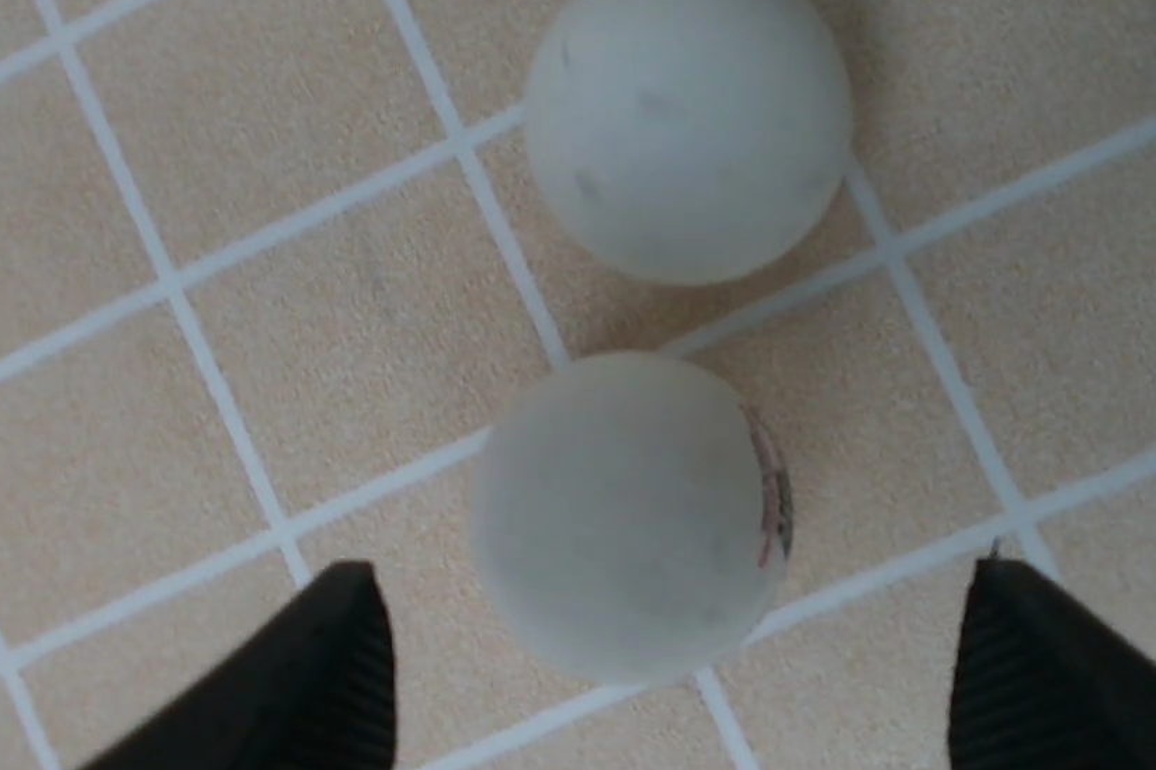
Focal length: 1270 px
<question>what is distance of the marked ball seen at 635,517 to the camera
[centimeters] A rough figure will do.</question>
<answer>14 centimeters.</answer>
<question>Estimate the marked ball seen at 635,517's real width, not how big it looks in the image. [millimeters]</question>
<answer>37 millimeters.</answer>
